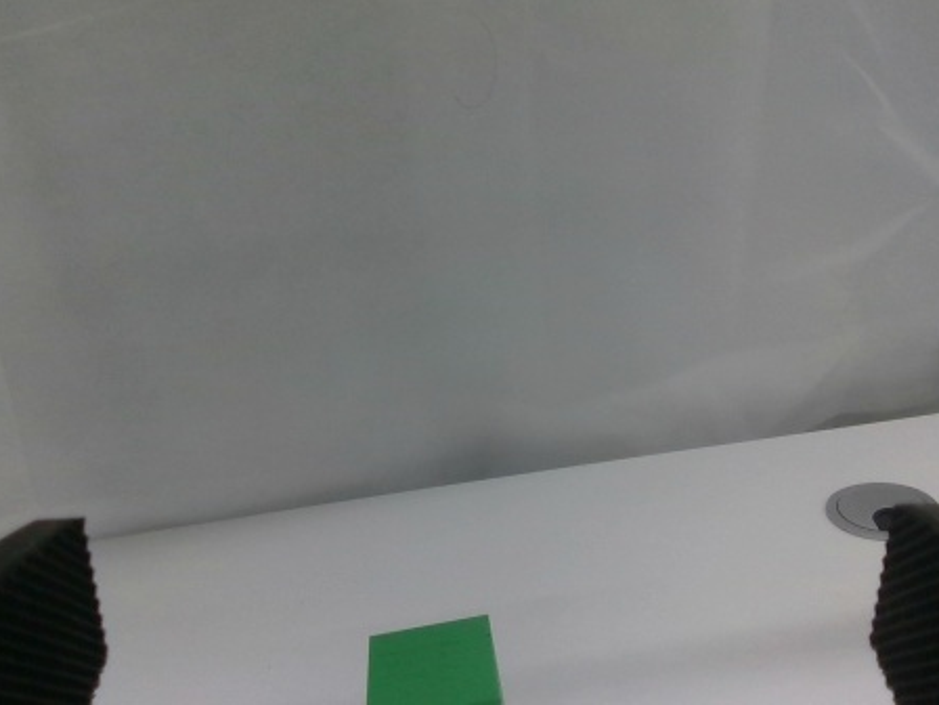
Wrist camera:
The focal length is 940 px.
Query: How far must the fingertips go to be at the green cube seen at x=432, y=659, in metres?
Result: Roughly 0.278 m.
